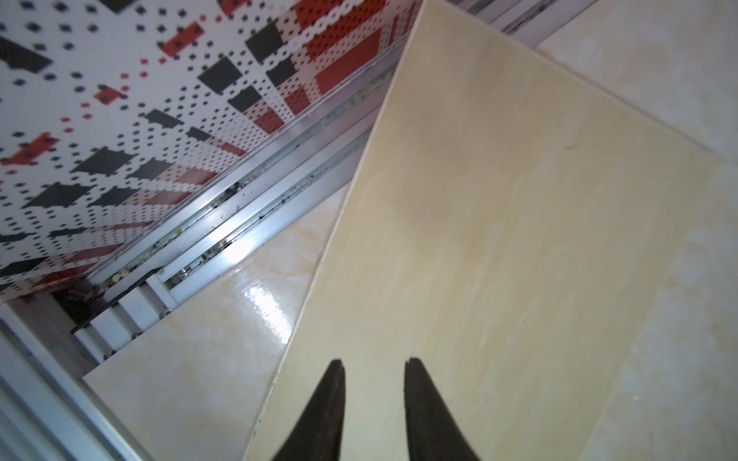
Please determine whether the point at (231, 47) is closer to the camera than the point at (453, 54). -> Yes
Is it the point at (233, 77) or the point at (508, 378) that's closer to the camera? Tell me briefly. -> the point at (233, 77)
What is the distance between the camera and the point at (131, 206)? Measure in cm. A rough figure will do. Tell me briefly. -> Depth: 20 cm.
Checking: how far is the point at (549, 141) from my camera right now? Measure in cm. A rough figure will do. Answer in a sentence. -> It's 22 cm away.
